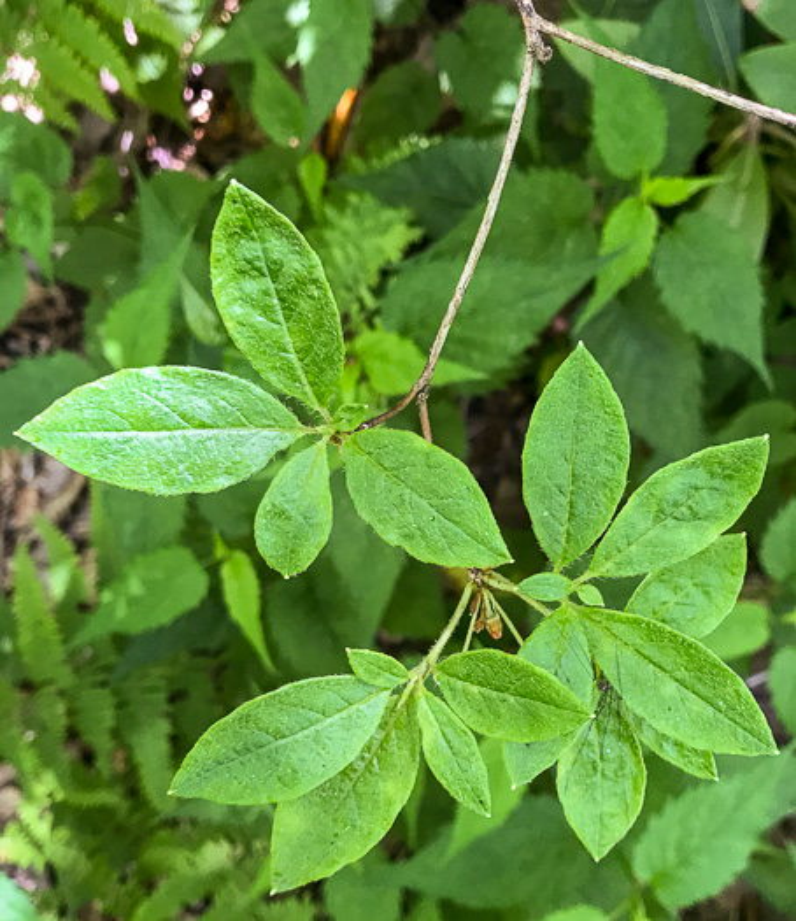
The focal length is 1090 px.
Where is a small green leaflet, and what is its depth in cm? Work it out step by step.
Location: (165, 430)
Opposite edges: (18, 434), (302, 430)
Size in the image = √((302 − 18)² + (434 − 430)²) = 284 px
Actual size ≈ 6.2 cm
Distance = focal length × actual size ÷ size in the image = 1090 × 6.2 ÷ 284 = 23.8 cm
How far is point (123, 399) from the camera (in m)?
0.23
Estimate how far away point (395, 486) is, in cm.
25.2
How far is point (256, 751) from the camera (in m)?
0.25
